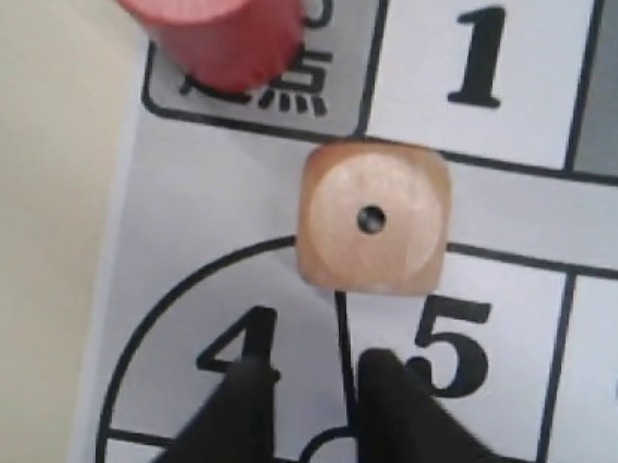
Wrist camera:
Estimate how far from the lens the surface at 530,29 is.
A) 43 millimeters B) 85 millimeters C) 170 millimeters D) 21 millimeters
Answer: C
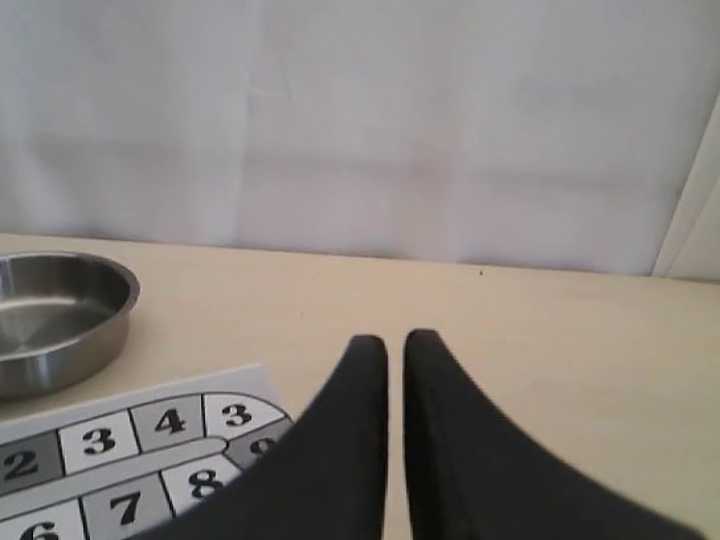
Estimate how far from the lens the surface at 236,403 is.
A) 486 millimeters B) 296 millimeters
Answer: A
